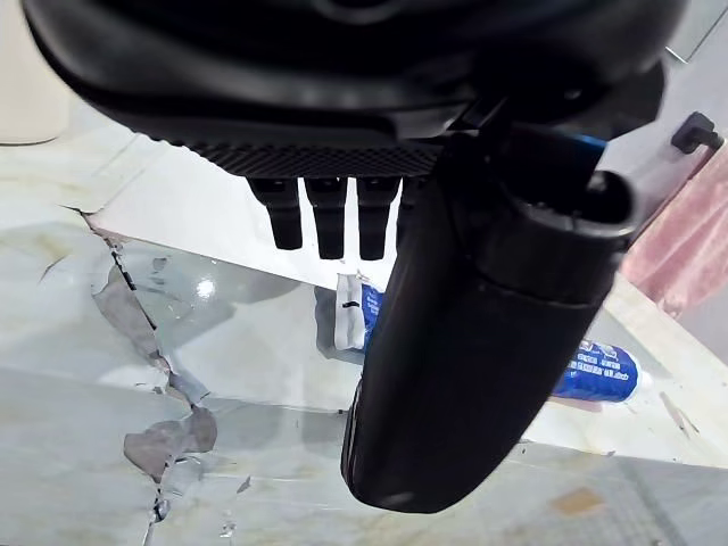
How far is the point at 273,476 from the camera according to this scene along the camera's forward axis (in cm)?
15.2

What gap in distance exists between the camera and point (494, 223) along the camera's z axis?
3.9 cm

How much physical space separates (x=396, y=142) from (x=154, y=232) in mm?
162

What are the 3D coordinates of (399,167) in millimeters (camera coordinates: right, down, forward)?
(4, -25, 71)

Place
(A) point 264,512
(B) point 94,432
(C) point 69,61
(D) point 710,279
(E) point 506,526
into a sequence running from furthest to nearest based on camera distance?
1. (D) point 710,279
2. (E) point 506,526
3. (A) point 264,512
4. (B) point 94,432
5. (C) point 69,61

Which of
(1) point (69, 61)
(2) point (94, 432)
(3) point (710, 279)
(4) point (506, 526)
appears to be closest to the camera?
(1) point (69, 61)

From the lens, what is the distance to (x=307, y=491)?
164 mm

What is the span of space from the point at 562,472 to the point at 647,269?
689mm

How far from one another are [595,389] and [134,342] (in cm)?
22.0

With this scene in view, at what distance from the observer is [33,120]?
175 mm

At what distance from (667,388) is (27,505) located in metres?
0.396

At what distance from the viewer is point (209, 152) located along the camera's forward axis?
0.065m

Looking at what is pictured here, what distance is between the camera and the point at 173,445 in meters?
0.130

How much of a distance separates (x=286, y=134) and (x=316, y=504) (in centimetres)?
17.6

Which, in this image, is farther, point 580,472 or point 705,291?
point 705,291

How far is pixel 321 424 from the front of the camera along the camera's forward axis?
136mm

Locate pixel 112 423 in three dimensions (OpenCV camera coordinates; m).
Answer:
(-0.092, 0.046, 0.119)

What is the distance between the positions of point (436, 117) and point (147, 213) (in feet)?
0.607

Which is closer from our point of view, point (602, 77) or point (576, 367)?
point (602, 77)

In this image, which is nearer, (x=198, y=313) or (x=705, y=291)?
(x=198, y=313)

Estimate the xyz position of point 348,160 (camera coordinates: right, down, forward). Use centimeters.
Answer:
(-0.6, -2.6, 6.9)

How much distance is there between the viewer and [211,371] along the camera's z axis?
0.413 ft

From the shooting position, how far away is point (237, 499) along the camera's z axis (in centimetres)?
15.9
